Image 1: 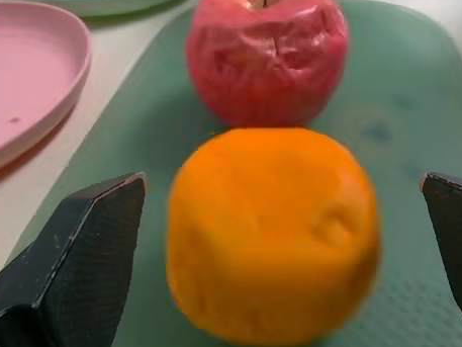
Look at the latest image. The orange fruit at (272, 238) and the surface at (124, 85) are 18.2 centimetres apart.
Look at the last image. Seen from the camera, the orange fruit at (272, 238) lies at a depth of 10.2 centimetres.
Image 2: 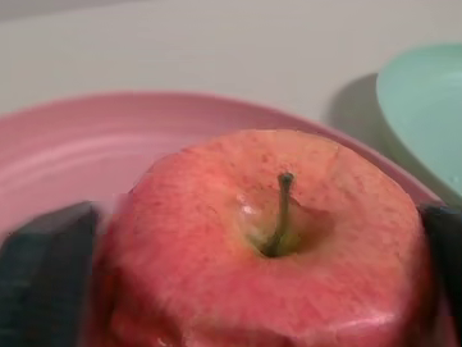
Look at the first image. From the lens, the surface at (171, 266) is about 11.7 centimetres away.
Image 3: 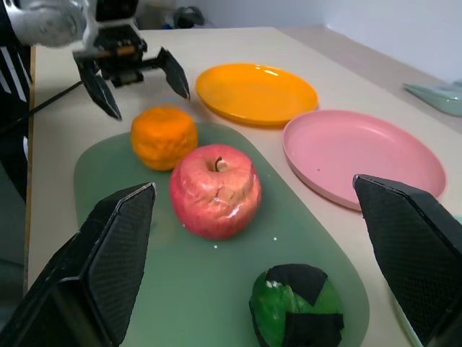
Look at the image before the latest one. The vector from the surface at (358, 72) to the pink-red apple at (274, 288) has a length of 24.7 centimetres.
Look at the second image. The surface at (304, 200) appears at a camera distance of 10.2 centimetres.
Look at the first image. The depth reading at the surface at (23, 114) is 23.6 centimetres.
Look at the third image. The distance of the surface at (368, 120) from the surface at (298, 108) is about 10.3 centimetres.
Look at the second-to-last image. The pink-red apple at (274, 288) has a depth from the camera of 8.0 centimetres.
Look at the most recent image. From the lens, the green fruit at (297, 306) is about 16.9 centimetres away.
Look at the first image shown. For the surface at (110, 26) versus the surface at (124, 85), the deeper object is the surface at (110, 26).
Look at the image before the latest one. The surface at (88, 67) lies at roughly 26.5 centimetres from the camera.
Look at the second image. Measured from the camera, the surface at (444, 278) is 9.1 centimetres away.
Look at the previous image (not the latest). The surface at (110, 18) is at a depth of 32.4 centimetres.
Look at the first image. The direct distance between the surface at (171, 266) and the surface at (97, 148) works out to 11.6 centimetres.
